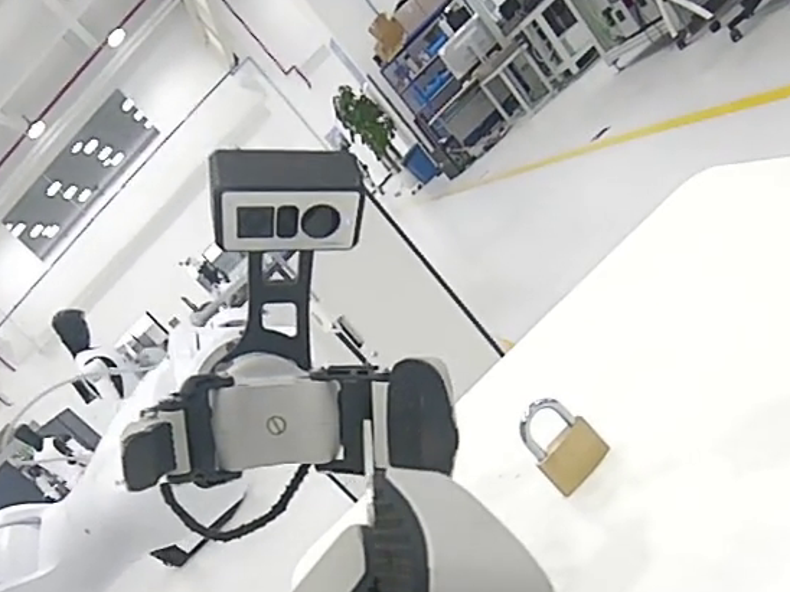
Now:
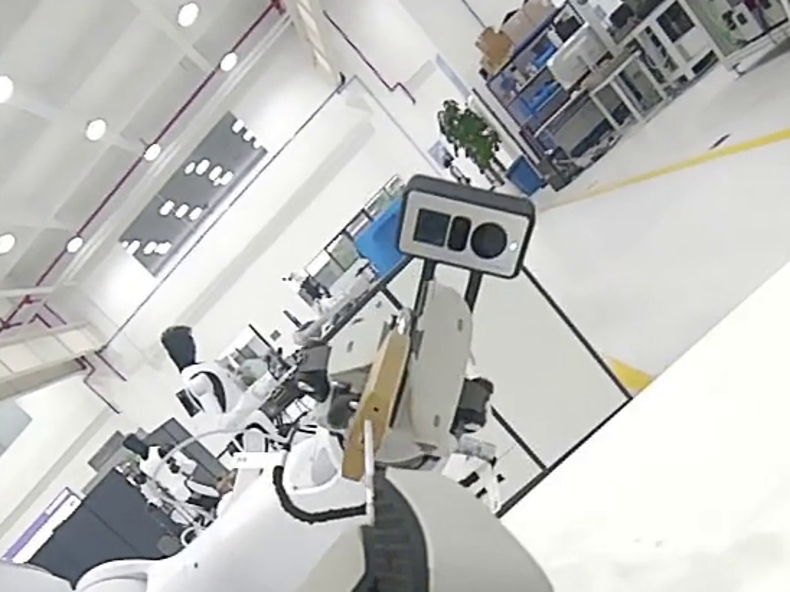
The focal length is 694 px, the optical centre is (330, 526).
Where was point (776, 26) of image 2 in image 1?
[651, 24]
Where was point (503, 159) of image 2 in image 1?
[399, 146]
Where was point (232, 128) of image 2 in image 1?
[122, 108]
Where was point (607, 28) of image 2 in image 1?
[496, 19]
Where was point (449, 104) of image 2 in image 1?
[344, 89]
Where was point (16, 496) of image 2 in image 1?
out of view
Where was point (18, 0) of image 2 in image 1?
out of view
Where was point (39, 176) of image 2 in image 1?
out of view
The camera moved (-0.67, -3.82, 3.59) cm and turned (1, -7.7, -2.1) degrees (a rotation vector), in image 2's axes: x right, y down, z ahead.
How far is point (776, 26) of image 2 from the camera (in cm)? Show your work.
Same point in image 1: (651, 24)
Lens distortion: too large to triangulate
Depth by eye ≈ 405.8 cm
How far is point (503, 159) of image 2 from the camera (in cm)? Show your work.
Same point in image 1: (399, 146)
Lens distortion: small
Without the rotation = (399, 146) rotated by (-1, 7.7, 2.1) degrees = (508, 157)
Parallax in x = 508 - 503 = 5 px, too small to triangulate
Depth by eye ≈ 585.6 cm
